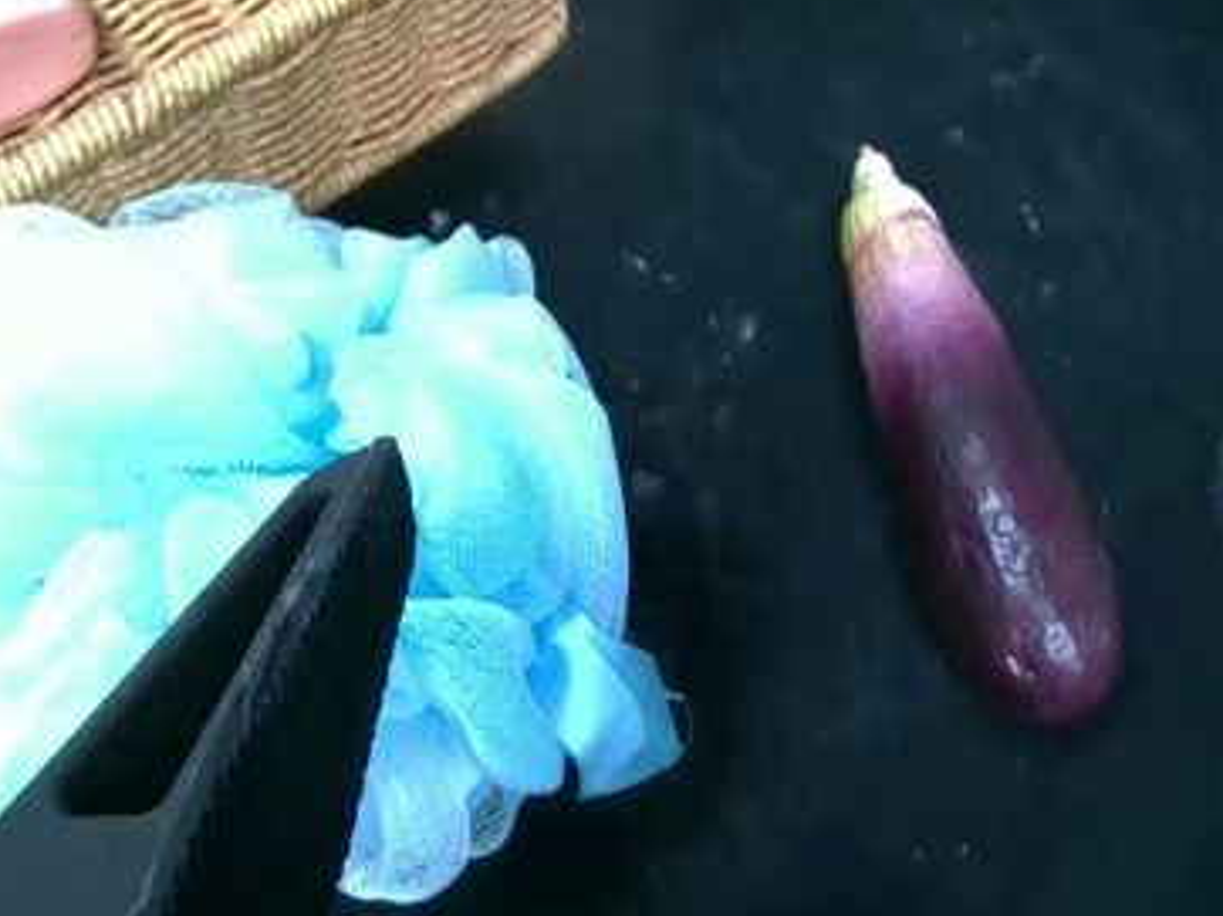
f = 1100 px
The camera sees the blue pouf at a depth of 16.6 cm.
The estimated width of the purple eggplant is 3.8 cm.
